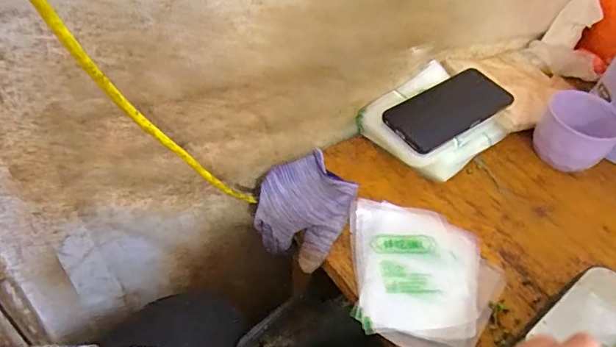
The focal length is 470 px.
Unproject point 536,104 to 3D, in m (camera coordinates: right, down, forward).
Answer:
(0.309, -0.093, 0.633)

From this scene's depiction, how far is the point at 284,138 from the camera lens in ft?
1.789

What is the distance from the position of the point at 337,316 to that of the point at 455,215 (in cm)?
18.5

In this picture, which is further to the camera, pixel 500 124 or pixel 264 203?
pixel 500 124

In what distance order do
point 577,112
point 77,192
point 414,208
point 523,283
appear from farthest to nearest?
point 577,112 → point 414,208 → point 523,283 → point 77,192

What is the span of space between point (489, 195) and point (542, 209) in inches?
2.62

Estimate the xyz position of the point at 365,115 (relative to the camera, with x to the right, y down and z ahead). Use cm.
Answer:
(7.2, -7.3, 58.6)

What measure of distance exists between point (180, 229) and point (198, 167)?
0.136 metres

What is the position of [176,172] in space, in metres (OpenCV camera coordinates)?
(-0.134, -0.001, 0.476)

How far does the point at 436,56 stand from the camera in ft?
2.094

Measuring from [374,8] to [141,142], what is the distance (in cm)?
27.2

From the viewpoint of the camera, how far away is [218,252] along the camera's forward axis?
0.607m

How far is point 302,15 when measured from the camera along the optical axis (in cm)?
43.9

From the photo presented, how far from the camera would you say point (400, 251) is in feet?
1.609

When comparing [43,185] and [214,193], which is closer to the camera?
[43,185]

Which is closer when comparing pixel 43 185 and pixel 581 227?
pixel 43 185

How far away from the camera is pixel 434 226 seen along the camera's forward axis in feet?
1.709

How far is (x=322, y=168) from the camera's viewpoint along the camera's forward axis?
0.547 m

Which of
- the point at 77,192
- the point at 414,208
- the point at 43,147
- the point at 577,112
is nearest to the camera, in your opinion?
the point at 43,147

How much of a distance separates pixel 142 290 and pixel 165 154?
8.46 inches

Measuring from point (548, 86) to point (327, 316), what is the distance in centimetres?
45.6

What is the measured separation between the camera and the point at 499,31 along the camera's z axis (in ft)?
2.344

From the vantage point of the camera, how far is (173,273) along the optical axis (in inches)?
23.01
